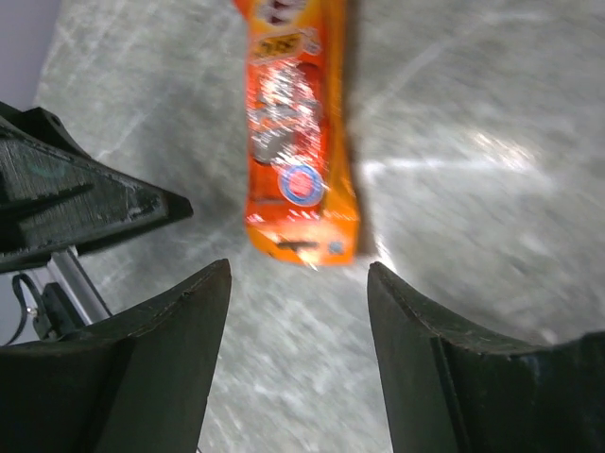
Q: how far is the orange pack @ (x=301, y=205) in front of gripper along the direction its pointing
Report lengths in centimeters. Leave out the unit.
A: 6.0
